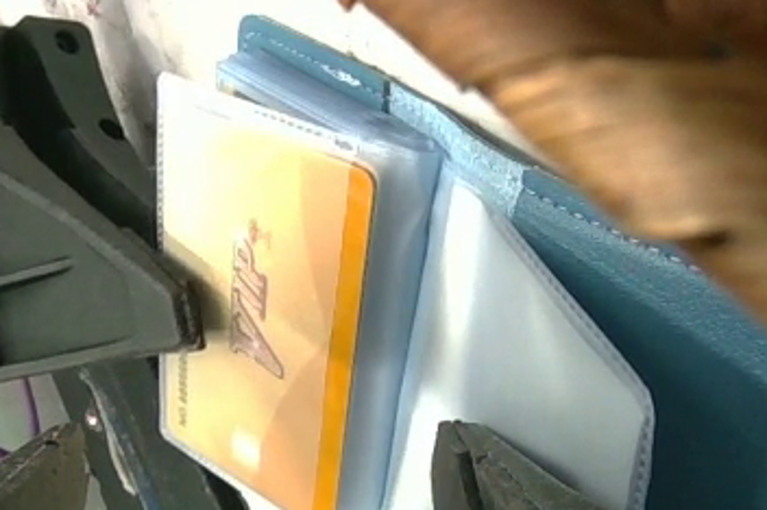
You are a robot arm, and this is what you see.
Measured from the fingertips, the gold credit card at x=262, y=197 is 4.6 centimetres away.
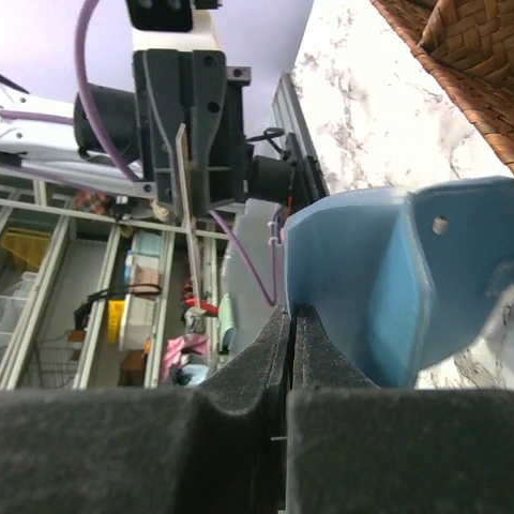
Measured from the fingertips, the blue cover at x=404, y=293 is 4.6 centimetres away.
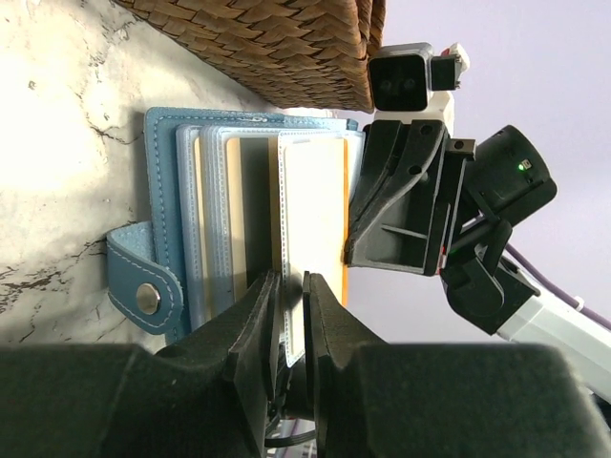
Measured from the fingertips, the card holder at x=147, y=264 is 5.6 centimetres away.
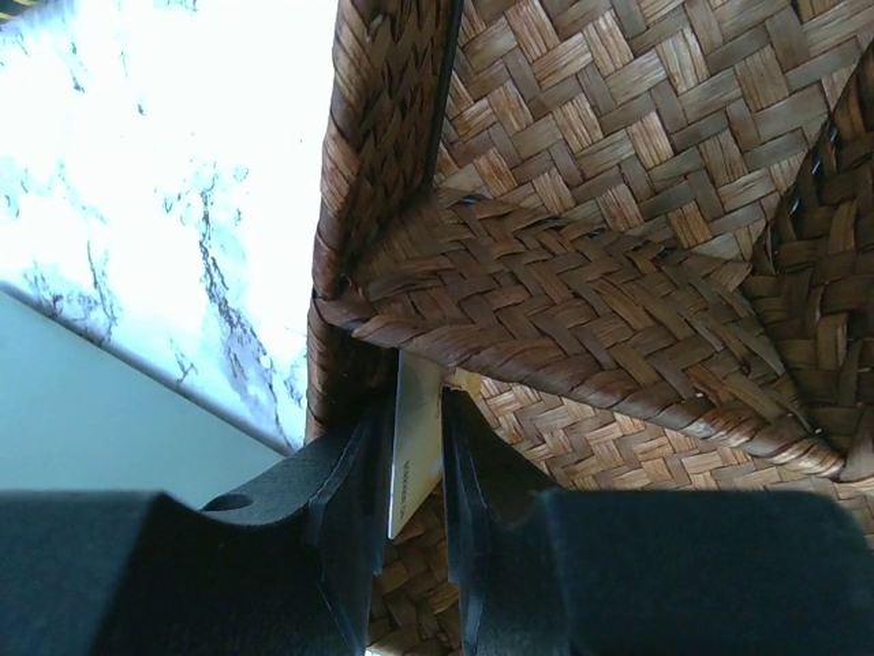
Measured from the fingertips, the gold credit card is 1.9 centimetres away.
